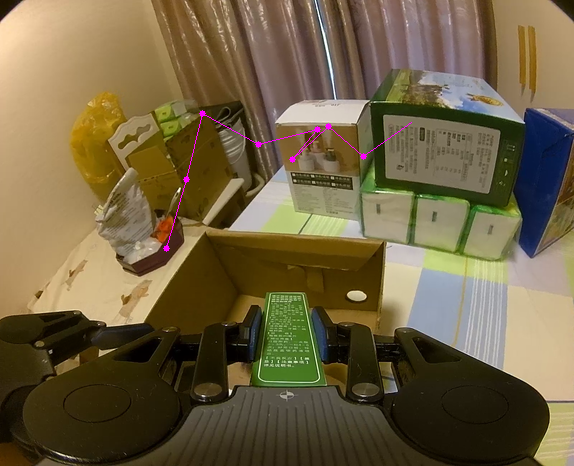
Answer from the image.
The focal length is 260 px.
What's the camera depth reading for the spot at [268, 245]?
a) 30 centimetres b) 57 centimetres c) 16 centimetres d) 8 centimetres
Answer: a
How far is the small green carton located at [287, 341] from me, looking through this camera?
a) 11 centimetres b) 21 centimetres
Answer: a
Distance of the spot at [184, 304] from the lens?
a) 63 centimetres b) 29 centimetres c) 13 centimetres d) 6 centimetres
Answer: b
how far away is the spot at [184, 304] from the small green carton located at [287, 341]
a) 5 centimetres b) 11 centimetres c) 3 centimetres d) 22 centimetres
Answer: d
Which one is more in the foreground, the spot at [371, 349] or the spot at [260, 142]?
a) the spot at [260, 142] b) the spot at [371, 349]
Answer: b
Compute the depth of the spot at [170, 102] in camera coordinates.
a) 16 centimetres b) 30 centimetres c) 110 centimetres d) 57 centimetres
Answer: c
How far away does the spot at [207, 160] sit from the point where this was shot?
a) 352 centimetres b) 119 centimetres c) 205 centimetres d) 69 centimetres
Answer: b
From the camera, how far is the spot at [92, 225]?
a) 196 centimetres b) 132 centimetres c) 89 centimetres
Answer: b
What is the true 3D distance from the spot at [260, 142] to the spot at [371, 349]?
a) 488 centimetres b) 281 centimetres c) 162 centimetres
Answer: c
